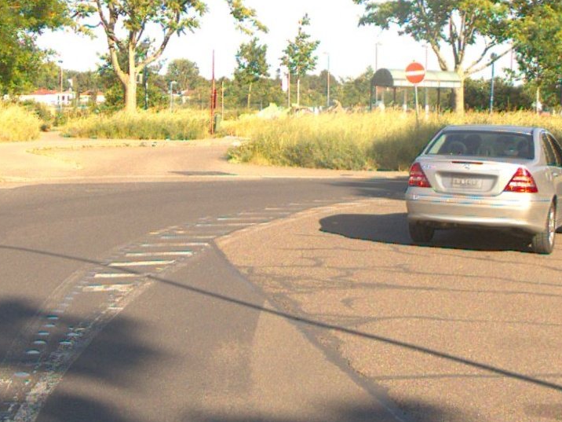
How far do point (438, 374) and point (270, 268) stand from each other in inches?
197

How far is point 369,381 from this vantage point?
290 inches

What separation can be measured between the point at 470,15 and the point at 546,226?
170 feet

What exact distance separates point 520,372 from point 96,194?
45.6 ft

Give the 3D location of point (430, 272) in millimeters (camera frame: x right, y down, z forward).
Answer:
(1454, 568, 12652)

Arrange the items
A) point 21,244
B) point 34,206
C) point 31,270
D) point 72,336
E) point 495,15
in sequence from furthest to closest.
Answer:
1. point 495,15
2. point 34,206
3. point 21,244
4. point 31,270
5. point 72,336

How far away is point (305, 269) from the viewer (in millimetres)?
12532

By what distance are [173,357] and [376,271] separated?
493cm

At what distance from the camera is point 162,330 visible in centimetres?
883

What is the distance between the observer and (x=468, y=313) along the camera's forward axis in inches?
401

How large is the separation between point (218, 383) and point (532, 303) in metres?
4.47

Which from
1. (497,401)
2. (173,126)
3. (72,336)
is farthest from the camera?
(173,126)

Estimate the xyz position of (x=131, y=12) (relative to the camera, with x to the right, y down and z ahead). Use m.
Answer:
(-6.48, -8.19, 54.23)

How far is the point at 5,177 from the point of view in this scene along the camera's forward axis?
83.4ft

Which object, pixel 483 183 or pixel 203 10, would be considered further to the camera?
pixel 203 10

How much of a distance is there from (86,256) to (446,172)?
4.23 meters

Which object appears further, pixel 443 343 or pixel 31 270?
pixel 31 270

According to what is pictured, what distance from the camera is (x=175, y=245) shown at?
14.2 meters

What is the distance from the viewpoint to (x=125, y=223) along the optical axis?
16596mm

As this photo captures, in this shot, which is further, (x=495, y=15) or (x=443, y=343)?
(x=495, y=15)

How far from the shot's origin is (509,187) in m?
14.3

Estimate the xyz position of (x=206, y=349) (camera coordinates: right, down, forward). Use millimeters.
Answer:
(-489, 844, 8239)

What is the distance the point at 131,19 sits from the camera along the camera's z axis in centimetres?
4932
